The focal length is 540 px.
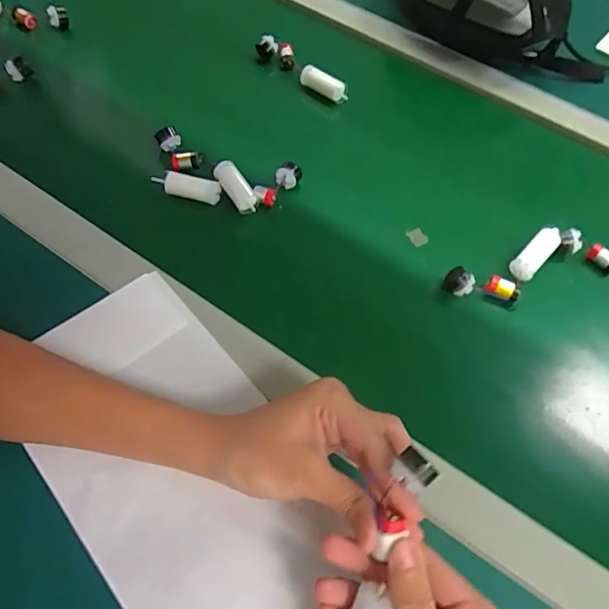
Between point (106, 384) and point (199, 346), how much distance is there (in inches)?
3.53

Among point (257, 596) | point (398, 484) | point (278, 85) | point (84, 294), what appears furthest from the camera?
point (278, 85)

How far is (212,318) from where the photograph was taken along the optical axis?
1.443 ft

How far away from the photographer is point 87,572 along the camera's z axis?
37.5 centimetres

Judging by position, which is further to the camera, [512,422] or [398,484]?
[512,422]

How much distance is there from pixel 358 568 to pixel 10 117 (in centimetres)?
58.6

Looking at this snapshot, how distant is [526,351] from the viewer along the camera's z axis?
0.474 metres

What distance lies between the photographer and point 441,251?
66.8cm

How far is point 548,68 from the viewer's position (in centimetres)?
64.7

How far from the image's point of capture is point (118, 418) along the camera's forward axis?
34.3 centimetres

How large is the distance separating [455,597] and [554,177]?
1.586 feet

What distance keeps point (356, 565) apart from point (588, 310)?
0.331 metres

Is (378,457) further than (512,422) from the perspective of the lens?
No

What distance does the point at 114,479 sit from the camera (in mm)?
372

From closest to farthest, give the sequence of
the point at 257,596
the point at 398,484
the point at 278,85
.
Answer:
the point at 398,484, the point at 257,596, the point at 278,85

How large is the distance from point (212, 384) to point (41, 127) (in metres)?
0.403

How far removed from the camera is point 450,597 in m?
0.292

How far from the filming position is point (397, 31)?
0.679 metres

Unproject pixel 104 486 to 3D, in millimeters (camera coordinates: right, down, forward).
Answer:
(-136, 124, 369)

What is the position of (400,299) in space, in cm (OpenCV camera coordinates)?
(8.8, -0.4, 49.7)

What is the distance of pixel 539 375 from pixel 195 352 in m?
0.294

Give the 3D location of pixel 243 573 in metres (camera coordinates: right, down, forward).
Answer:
(-0.039, 0.171, 0.346)

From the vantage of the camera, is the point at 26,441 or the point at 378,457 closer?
the point at 378,457
